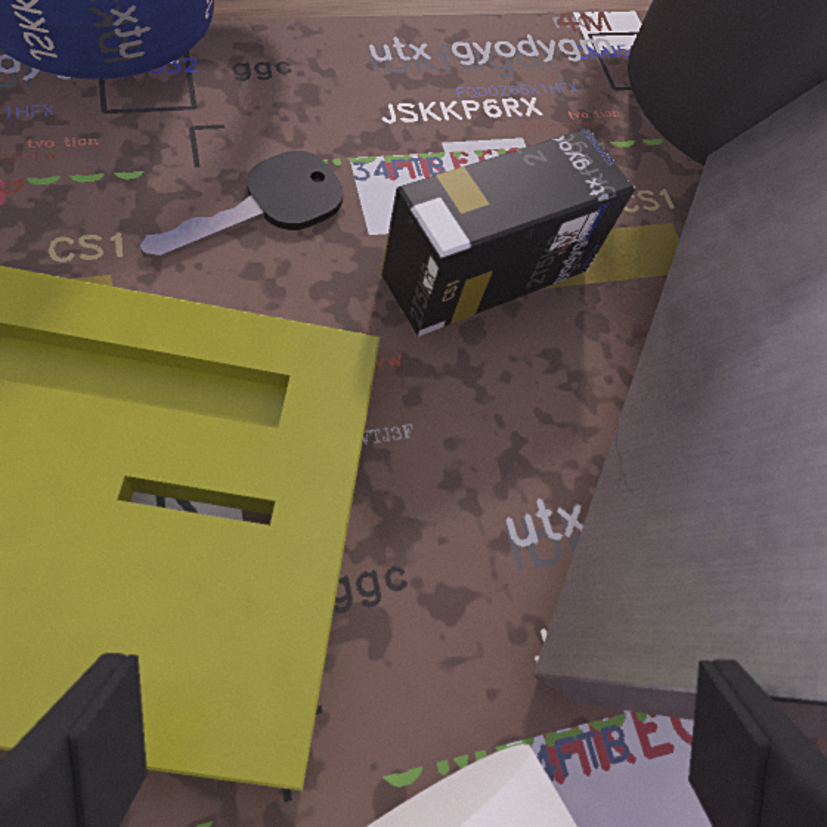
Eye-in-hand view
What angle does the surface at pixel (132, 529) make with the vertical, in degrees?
90
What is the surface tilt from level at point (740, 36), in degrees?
89
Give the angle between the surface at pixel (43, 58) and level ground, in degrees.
81
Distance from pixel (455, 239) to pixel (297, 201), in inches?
2.3
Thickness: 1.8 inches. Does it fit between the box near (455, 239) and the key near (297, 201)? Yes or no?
no
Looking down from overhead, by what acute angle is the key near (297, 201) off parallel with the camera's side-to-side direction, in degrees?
35
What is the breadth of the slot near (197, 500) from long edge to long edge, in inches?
0.2
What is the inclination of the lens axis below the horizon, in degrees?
63
